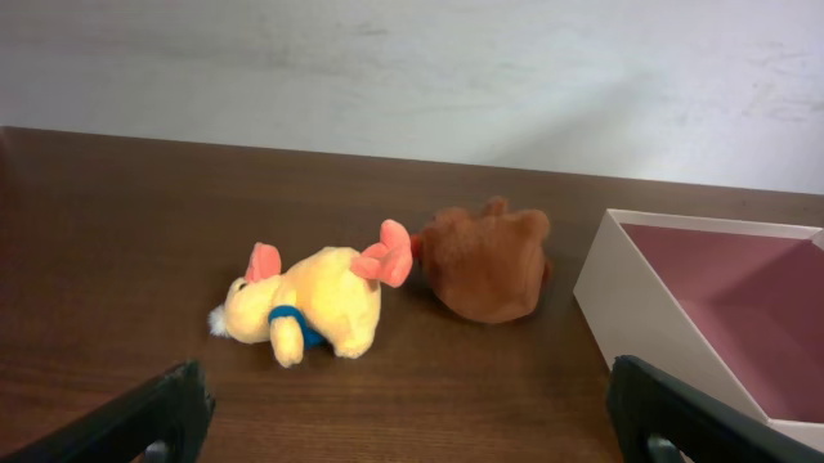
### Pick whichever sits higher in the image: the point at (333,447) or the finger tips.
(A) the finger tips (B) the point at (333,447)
(A)

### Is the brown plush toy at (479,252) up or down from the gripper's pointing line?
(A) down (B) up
(A)

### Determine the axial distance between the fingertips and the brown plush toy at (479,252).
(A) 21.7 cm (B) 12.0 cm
(A)

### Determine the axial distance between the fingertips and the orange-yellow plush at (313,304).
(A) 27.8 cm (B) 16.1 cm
(B)

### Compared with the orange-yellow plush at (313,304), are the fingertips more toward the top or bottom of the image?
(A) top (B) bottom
(B)

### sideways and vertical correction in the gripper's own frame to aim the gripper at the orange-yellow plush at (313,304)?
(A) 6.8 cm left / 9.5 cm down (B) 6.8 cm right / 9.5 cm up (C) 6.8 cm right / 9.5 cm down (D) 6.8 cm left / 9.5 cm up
(A)

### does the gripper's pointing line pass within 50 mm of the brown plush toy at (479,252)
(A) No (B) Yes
(A)

